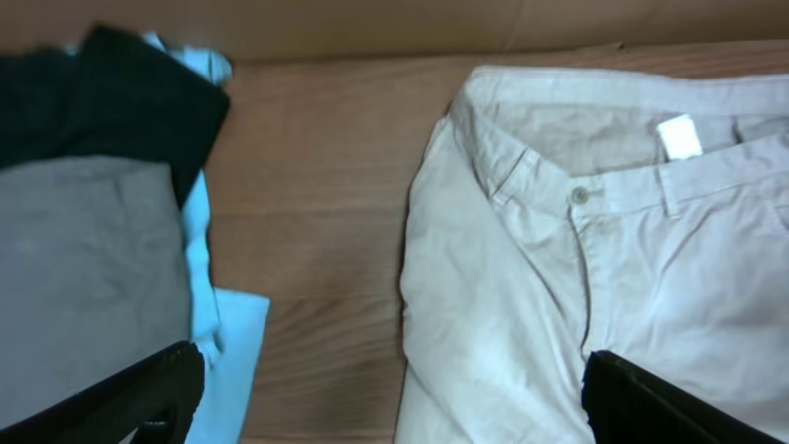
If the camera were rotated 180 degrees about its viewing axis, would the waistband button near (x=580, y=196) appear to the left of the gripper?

yes

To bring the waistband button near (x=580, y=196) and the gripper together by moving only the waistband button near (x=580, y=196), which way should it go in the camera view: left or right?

left

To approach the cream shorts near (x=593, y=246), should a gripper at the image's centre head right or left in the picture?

right

